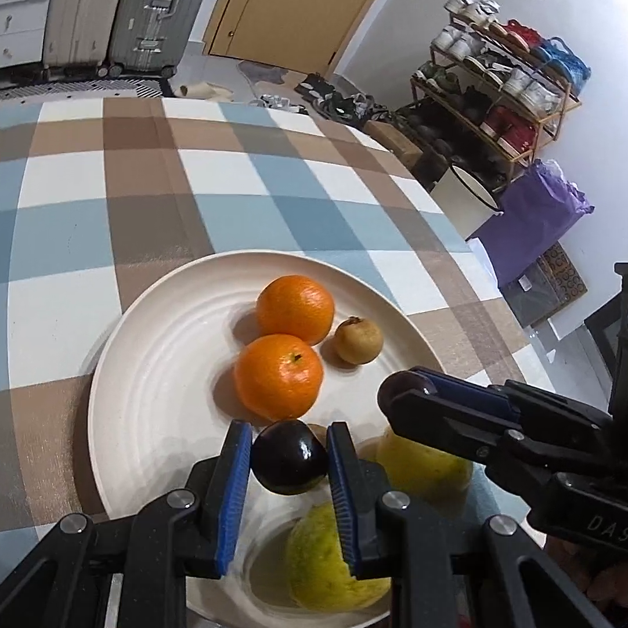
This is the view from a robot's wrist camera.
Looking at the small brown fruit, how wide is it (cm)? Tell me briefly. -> Best guess: 2.9 centimetres.
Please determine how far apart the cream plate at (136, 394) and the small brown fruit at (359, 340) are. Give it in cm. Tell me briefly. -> Roughly 11.8 centimetres.
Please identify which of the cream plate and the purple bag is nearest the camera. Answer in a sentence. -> That would be the cream plate.
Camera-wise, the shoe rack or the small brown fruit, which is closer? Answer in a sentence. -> The small brown fruit is the nearer one.
